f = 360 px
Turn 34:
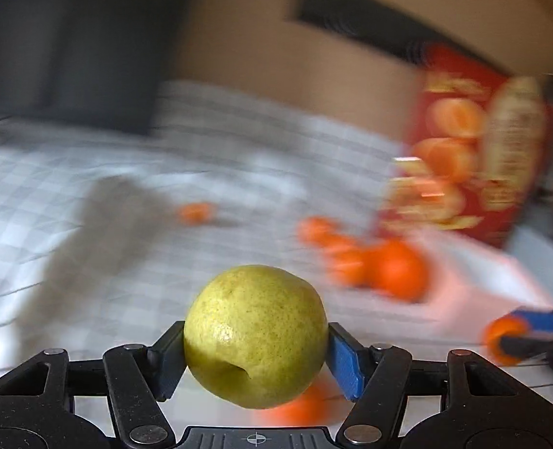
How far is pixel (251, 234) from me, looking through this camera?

Maybe 47.6 cm.

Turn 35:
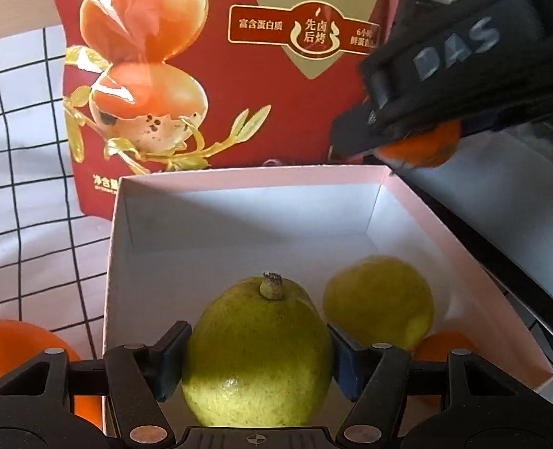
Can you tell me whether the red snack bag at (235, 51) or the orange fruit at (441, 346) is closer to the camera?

The orange fruit is the nearer one.

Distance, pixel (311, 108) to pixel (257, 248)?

They're about 11.3 cm apart.

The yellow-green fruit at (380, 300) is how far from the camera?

Looks like 17.9 cm.

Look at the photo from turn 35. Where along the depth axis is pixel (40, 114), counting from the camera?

The depth is 26.4 cm.

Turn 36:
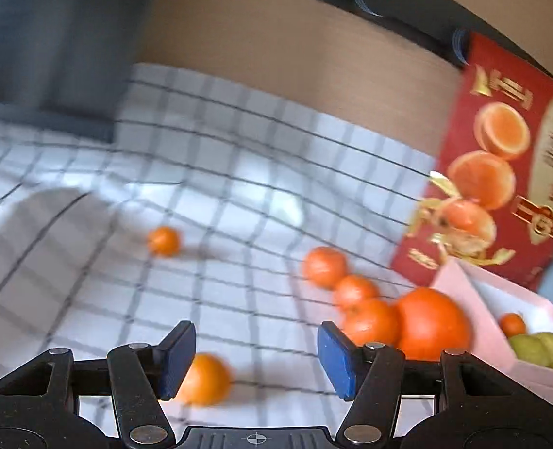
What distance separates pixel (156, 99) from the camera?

Its depth is about 41.3 cm.

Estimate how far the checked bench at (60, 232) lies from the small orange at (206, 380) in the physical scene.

18.0 cm

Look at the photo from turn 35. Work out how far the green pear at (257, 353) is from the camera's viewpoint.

10.4 cm.

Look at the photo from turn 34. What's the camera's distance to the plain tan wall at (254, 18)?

It's about 51.6 cm away.

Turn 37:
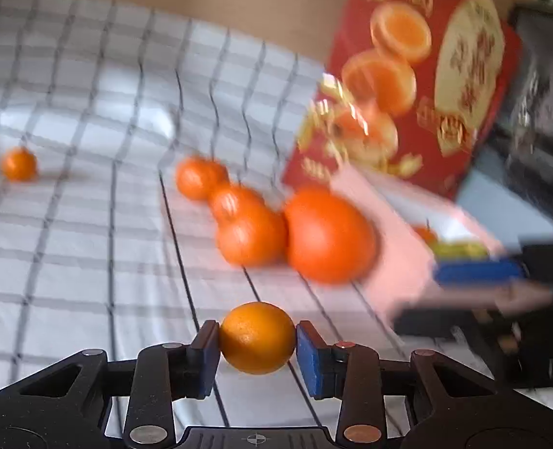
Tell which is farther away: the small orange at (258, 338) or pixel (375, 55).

That's pixel (375, 55).

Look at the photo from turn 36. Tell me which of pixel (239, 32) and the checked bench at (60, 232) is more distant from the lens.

Pixel (239, 32) is more distant.

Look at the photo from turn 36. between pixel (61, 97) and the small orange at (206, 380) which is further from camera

It's pixel (61, 97).

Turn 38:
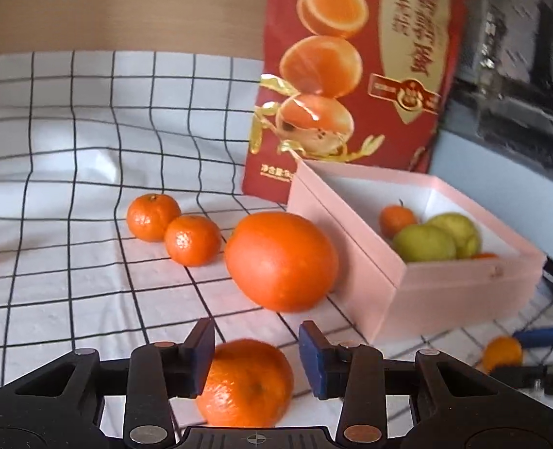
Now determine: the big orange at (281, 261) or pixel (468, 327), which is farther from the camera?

It would be pixel (468, 327).

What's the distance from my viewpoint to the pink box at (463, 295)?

24.8 cm from the camera.

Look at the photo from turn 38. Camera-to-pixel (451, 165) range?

About 48.4 cm from the camera.

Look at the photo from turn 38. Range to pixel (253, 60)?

That's 42.5 cm.

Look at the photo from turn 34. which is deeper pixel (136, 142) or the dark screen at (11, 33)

pixel (136, 142)

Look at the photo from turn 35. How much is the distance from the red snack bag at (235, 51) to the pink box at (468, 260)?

About 19.5 cm.

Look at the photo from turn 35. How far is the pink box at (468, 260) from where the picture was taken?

Depth: 19.6 cm.

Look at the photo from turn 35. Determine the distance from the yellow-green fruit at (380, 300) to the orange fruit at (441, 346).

Best guess: 4.9 cm.

